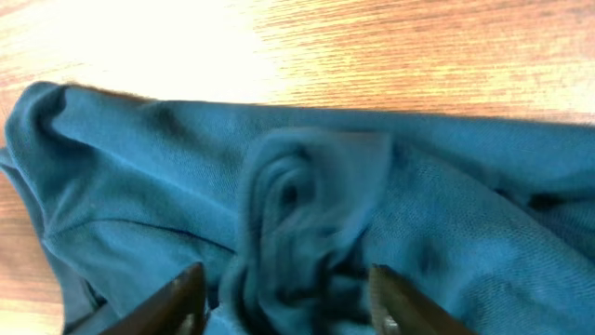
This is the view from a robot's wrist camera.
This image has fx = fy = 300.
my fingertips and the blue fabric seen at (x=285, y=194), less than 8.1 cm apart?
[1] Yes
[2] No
[1] Yes

